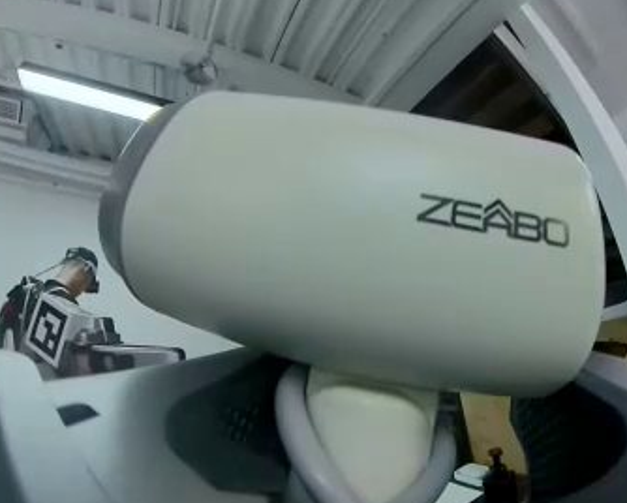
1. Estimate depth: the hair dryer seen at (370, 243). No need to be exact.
It's roughly 49mm from the lens.
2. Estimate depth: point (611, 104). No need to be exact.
It's roughly 2868mm from the lens.
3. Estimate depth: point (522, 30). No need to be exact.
It's roughly 773mm from the lens.
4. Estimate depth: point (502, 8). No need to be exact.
It's roughly 814mm from the lens.
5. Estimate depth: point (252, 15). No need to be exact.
It's roughly 1328mm from the lens.
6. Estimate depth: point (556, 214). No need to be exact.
It's roughly 40mm from the lens.
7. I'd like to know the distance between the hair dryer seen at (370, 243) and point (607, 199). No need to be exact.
It comes to 966mm.
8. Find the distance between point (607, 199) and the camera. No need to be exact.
Somewhere near 522mm.
